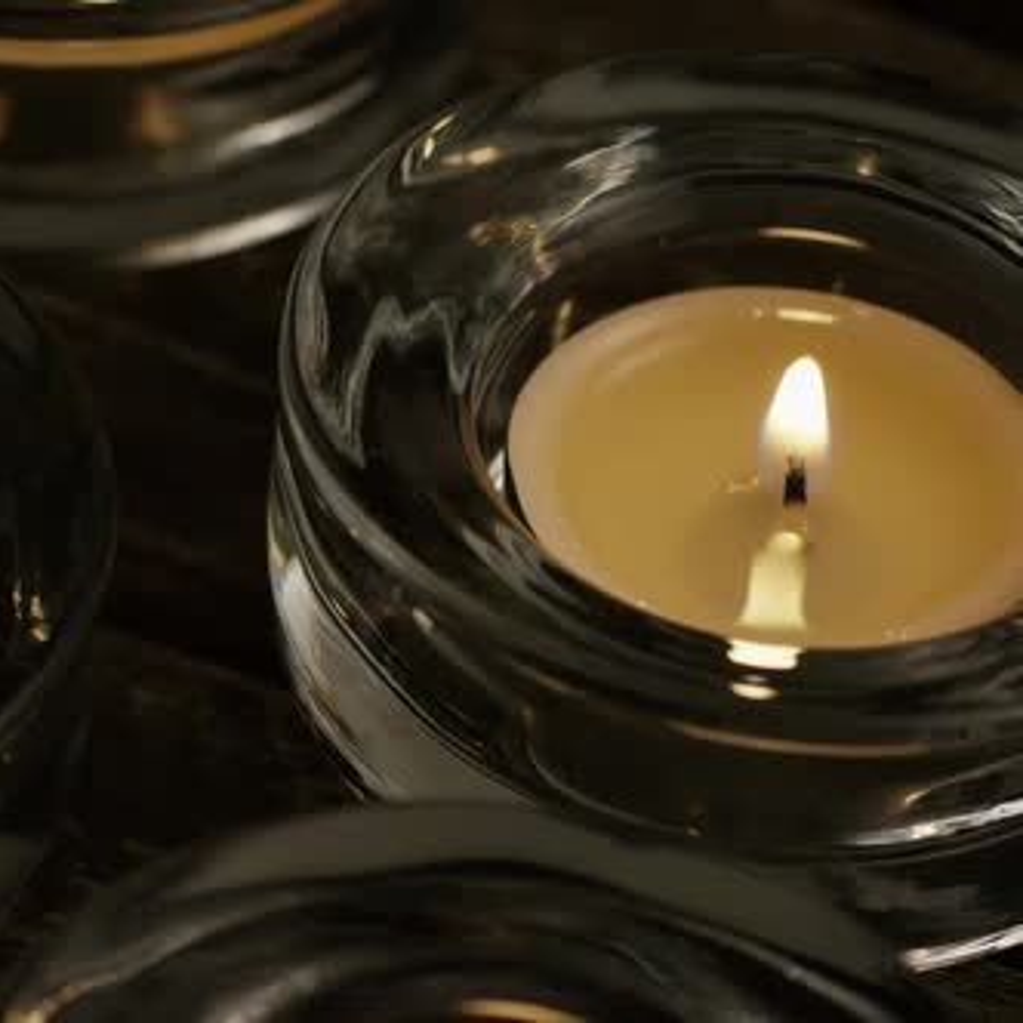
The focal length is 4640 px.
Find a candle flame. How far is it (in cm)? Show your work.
Location: (796, 432)
Opposite edges: (787, 503), (805, 355)
Span in pixels = √((805 − 787)² + (503 − 355)²) = 149 px
Real span ≈ 1.0 cm
Depth = focal length × real span ÷ span in pixels = 4640 × 1.0 ÷ 149 = 31.1 cm
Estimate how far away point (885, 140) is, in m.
0.332
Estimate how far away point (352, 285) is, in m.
0.315
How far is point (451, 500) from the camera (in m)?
0.301
